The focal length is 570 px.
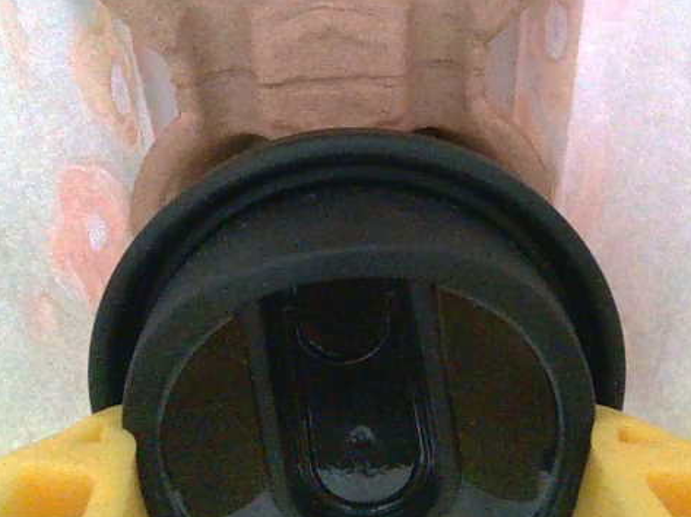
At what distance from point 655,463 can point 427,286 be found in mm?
36

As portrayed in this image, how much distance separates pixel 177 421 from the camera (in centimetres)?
8.0

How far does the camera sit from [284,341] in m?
0.084

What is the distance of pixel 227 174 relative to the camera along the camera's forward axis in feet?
0.270

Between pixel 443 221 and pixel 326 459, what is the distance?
41mm

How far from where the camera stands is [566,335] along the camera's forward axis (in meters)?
0.075

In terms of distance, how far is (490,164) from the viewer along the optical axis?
0.273 feet

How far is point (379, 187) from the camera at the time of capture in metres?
0.084

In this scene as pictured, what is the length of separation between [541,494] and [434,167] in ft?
0.162

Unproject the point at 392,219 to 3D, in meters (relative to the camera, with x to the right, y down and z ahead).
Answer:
(0.006, -0.005, 0.076)

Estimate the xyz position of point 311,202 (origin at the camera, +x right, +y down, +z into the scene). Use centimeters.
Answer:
(-0.5, -0.8, 8.1)

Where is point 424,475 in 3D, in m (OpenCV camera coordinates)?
(0.012, 0.032, 0.087)

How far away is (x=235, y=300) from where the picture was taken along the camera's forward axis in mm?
72

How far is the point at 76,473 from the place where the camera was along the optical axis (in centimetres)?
7.4

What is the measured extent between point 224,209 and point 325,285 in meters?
0.019

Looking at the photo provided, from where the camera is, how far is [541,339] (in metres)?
0.075

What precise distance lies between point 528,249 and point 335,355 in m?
0.033
